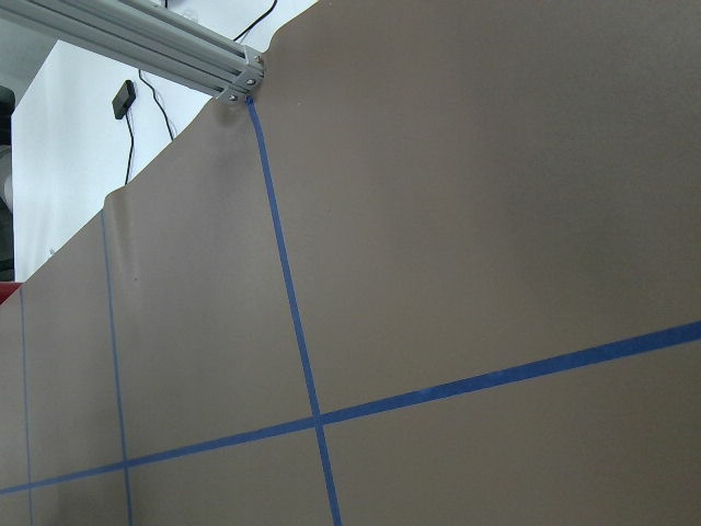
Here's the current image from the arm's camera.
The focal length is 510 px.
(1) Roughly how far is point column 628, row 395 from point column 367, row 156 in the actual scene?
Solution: 11.0 in
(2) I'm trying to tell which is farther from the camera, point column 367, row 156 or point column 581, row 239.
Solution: point column 367, row 156
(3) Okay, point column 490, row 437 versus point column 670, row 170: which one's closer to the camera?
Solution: point column 670, row 170
